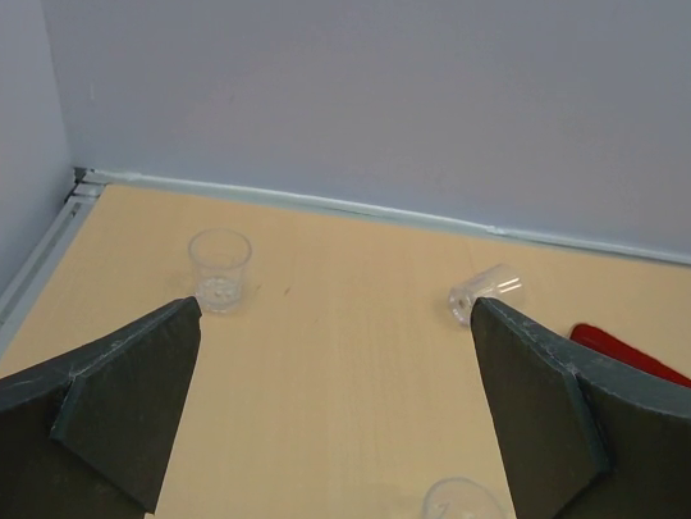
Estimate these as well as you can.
> I'm wondering how far the spot at pixel x=617, y=358 is from the spot at pixel x=466, y=9. In mm, please. Digits only.
442
> Between the spot at pixel x=550, y=299 and the spot at pixel x=683, y=244, how far is it? In mm, please. Digits only.
329
> Ranking the spot at pixel x=617, y=358 and the spot at pixel x=444, y=208 by distance from the camera, which comes out farther?
spot at pixel x=444, y=208
> Give the depth of the spot at pixel x=292, y=121 relative to the camera. In mm, please. Digits only.
657
> Given the spot at pixel x=175, y=262 and the spot at pixel x=683, y=244, return the one farther from the camera.
spot at pixel x=683, y=244
> How far off is the spot at pixel x=444, y=208 from the spot at pixel x=292, y=121? In mm, please. Digits only.
263
